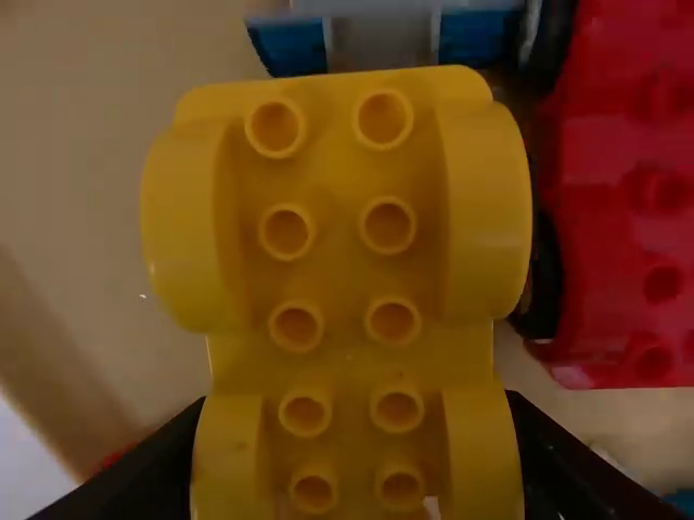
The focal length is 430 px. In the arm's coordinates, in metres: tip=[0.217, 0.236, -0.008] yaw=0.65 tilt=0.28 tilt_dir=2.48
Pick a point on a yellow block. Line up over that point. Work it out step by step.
Yellow block: pixel (336, 221)
Going straight down, the gripper lands at: (358, 417)
Gap right in the image ≈ -0.002 m
Gap up in the image ≈ 0.045 m
Image right, in the arm's axes = (cos(yaw), sin(yaw)) = (cos(0.65), sin(0.65)) = (0.796, 0.605)
Image up, in the arm's axes = (-sin(yaw), cos(yaw)) = (-0.605, 0.796)
Move = gap right × image right + gap up × image up = -0.002 × (0.796, 0.605) + 0.045 × (-0.605, 0.796) = (-0.029, 0.035) m
Target = tip + move = (0.217, 0.236) + (-0.029, 0.035) = (0.188, 0.271) m
Distance to move = √((-0.029)² + 0.035²) = 0.045 m
Lined up before the move (within 0.02 m)? 0.045 ≥ 0.02, so no
